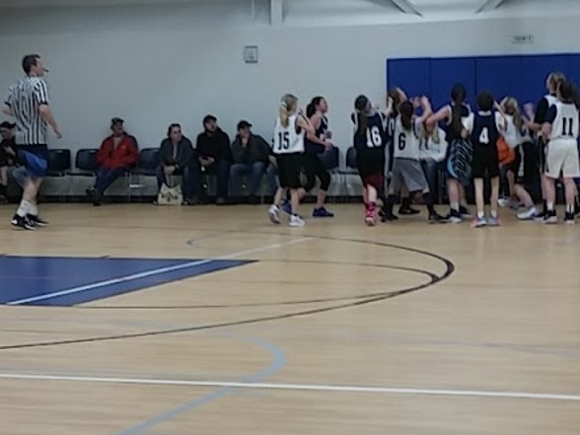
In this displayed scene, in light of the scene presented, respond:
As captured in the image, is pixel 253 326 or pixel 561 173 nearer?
pixel 253 326

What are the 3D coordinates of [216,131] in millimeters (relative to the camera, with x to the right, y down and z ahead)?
(-1087, -1266, 19022)

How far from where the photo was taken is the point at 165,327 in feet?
22.6

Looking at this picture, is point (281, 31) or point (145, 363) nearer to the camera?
point (145, 363)

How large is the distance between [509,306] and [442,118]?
7.40m

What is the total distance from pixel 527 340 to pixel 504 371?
81cm

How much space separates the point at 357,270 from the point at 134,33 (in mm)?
11582

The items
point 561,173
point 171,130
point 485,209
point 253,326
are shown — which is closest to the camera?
point 253,326

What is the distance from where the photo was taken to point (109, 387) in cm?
528

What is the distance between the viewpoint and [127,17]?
2041 cm

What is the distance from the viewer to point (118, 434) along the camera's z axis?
14.5ft

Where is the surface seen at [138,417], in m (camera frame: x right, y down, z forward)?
(-0.56, 0.74, 4.69)

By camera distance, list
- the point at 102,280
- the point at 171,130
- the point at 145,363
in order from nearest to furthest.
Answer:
1. the point at 145,363
2. the point at 102,280
3. the point at 171,130

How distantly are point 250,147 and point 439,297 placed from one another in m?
11.3

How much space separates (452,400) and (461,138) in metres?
9.43

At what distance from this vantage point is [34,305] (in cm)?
786

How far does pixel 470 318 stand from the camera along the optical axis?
710 cm

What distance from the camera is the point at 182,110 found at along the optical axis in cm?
2006

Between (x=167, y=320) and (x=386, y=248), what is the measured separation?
4385 millimetres

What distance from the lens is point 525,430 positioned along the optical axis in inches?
174

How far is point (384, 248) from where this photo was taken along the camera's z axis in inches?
444

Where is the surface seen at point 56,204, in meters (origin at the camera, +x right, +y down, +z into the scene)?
(-3.59, -0.20, 19.68)

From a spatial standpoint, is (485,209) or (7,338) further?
(485,209)
